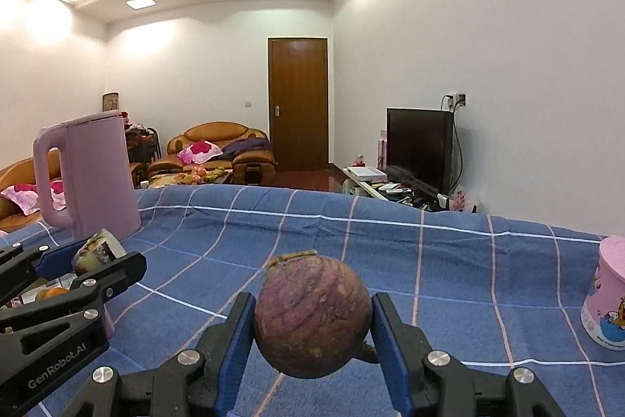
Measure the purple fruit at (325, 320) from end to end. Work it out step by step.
True span ≈ 4.1 cm
Endpoints: (257, 300), (366, 333)
Apparent span = √((366 - 257)² + (333 - 300)²) = 114 px
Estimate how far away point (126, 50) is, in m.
3.39
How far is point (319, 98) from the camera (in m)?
4.22
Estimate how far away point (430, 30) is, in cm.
153.2
